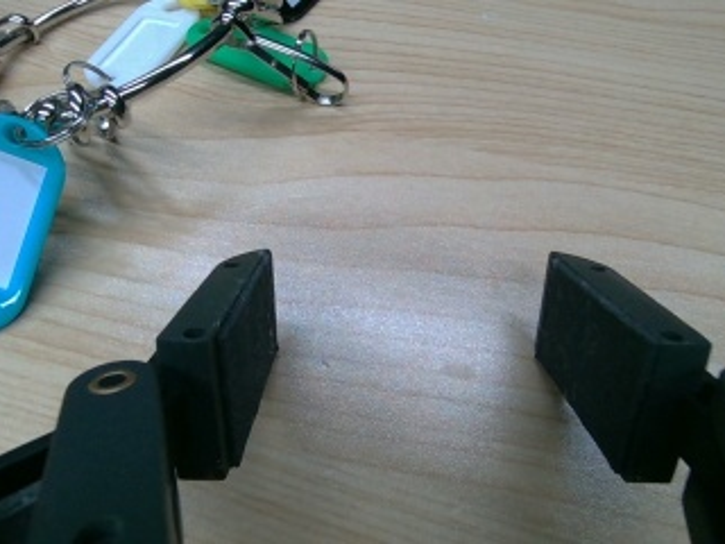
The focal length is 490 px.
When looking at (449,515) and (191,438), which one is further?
(449,515)

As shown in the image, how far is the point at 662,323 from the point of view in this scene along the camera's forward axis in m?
0.07

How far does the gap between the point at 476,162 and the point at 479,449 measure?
0.246 ft

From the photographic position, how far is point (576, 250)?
0.12 meters

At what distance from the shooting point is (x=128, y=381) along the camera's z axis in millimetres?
64

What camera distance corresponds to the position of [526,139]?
0.452 ft

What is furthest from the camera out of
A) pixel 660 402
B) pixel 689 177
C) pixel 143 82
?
pixel 689 177

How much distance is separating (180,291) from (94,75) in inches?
3.04

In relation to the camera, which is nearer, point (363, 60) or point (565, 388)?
point (565, 388)

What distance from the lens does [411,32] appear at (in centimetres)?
16.0

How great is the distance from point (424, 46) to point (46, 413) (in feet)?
0.47

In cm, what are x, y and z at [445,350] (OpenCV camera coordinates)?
(1.8, 1.7, 10.9)

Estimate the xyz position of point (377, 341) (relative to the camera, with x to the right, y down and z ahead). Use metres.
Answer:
(0.003, 0.015, 0.110)

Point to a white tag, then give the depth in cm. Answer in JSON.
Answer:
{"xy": [141, 41], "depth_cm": 15.4}

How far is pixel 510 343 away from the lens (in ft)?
0.36

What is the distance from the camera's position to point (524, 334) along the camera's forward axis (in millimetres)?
111

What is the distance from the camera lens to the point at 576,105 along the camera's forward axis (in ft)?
0.47

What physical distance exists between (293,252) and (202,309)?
49mm
